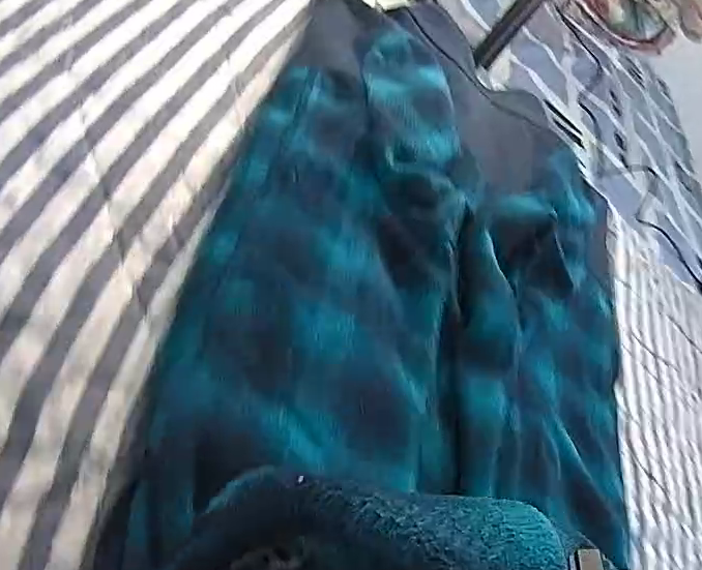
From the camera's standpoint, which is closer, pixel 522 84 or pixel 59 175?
pixel 59 175

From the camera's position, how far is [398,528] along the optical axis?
10.0 cm

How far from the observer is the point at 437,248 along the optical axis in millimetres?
332

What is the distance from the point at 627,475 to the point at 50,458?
376 millimetres

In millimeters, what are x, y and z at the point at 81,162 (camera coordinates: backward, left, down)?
(-262, 121, -57)

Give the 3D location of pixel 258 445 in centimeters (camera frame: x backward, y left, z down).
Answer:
(-21.2, 3.3, 5.3)

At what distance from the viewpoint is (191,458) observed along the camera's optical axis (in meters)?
0.202

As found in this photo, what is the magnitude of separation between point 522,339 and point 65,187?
0.879ft

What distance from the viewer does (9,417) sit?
0.191 meters

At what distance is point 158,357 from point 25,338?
0.179ft

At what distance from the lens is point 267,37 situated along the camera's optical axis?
0.404 m

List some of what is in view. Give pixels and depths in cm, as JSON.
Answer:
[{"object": "teal plaid fleece jacket", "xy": [356, 332], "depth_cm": 26.8}]

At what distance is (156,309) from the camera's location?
0.825ft

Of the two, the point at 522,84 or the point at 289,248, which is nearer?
the point at 289,248

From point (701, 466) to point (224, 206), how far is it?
46.3 centimetres

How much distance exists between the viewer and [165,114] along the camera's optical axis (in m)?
0.310

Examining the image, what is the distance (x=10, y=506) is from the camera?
17.6 cm

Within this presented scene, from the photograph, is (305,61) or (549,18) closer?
(305,61)
